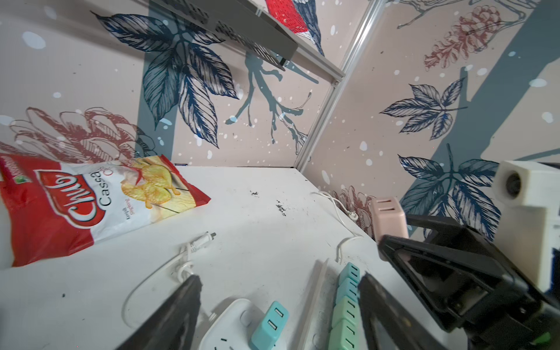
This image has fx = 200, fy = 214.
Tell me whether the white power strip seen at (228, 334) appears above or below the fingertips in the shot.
The white power strip seen at (228, 334) appears below the fingertips in the shot.

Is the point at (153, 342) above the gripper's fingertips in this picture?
No.

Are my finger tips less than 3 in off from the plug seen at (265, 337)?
No.

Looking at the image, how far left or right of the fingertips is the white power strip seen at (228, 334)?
That's 6 cm left.

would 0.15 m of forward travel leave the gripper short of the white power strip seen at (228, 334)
No.

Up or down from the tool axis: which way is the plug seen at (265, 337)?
It's down.

